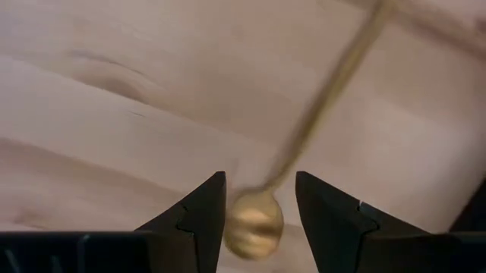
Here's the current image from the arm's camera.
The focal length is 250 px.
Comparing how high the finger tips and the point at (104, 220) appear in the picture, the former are higher.
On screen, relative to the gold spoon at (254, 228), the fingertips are higher.
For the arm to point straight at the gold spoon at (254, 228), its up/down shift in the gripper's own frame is 5 centimeters down.
